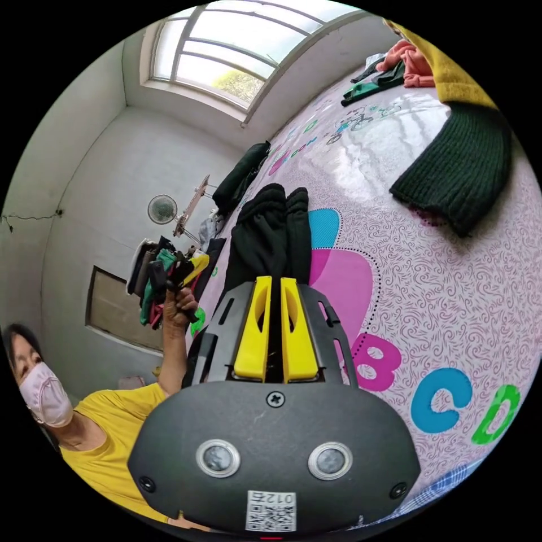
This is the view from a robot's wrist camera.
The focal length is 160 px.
Query: Find the depth of pixel (141,249). [inches] Number only.
Result: 41.2
Query: Find the depth of pixel (370,162). [inches] Number only.
Result: 7.4
Query: Find the depth of pixel (305,296). [inches] Number only.
Result: 3.8
Query: Find the depth of pixel (300,237). [inches] Number only.
Result: 9.5
Query: Find the depth of pixel (304,337). [inches] Number only.
Result: 2.8
Query: Find the depth of pixel (363,177). [inches] Number only.
Result: 7.7
